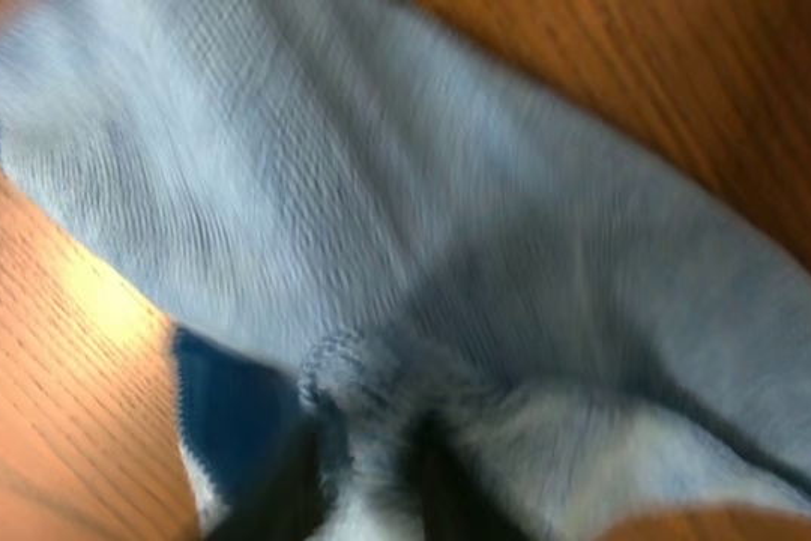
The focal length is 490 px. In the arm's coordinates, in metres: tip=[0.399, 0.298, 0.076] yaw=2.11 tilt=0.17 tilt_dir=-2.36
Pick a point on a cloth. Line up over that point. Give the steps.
Cloth: pixel (386, 223)
Where the gripper would land: (367, 308)
Gap right in the picture ≈ 0.007 m
Gap up in the picture ≈ 0.031 m
Picture right, in the arm's axes = (cos(yaw), sin(yaw)) = (cos(2.11), sin(2.11)) = (-0.513, 0.858)
Picture up, in the arm's axes = (-sin(yaw), cos(yaw)) = (-0.858, -0.513)
Move = gap right × picture right + gap up × picture up = 0.007 × (-0.513, 0.858) + 0.031 × (-0.858, -0.513) = (-0.030, -0.010) m
Target = tip + move = (0.399, 0.298) + (-0.030, -0.010) = (0.369, 0.288) m
Length of the move = √((-0.030)² + (-0.010)²) = 0.032 m
Already lined up (within 0.02 m)? 0.032 ≥ 0.02, so no
